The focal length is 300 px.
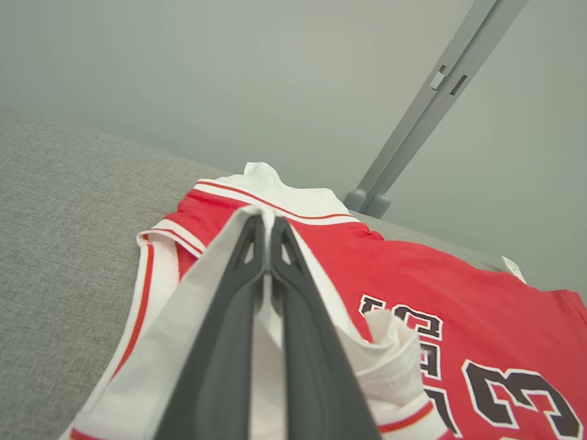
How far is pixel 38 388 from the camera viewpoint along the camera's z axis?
10.8cm

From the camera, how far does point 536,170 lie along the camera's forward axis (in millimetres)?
611

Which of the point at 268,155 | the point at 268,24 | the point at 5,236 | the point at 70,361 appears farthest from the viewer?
the point at 268,155

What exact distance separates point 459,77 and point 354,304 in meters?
0.46

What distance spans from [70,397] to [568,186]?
84.1cm

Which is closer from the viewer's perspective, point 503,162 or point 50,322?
point 50,322

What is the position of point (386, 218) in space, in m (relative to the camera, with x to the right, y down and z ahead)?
(0.200, -0.005, 0.677)

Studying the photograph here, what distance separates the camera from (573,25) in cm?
45.5

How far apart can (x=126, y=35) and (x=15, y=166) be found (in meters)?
0.34

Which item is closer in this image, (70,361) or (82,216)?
(70,361)

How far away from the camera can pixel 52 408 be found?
106 millimetres

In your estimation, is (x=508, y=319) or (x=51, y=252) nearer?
(x=51, y=252)

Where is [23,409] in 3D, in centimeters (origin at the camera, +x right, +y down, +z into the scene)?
(-10.3, 7.4, 10.1)

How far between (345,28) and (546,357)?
444 millimetres

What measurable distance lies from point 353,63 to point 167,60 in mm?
290

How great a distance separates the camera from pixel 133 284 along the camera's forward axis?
15.5 centimetres

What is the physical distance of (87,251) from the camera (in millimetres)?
158

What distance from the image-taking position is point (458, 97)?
1.684 feet

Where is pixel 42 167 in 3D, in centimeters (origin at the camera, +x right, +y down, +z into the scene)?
(-17.8, -3.8, 18.9)

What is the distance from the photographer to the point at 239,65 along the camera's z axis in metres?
0.45

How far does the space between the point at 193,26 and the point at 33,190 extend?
1.180ft

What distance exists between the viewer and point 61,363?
11.7 centimetres

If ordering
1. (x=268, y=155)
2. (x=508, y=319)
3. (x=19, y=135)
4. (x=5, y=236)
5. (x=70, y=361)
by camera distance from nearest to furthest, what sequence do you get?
(x=70, y=361) → (x=5, y=236) → (x=19, y=135) → (x=508, y=319) → (x=268, y=155)
